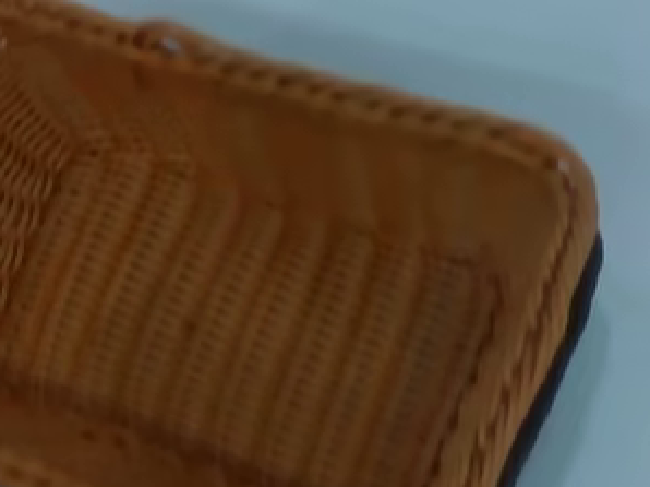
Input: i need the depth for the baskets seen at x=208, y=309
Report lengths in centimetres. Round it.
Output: about 61 centimetres
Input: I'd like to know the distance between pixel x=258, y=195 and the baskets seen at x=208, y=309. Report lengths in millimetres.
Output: about 58 millimetres
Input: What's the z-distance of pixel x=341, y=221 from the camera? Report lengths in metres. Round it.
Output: about 0.60 metres
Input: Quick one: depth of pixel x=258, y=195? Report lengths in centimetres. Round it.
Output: about 62 centimetres
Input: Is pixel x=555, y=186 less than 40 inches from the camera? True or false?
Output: true
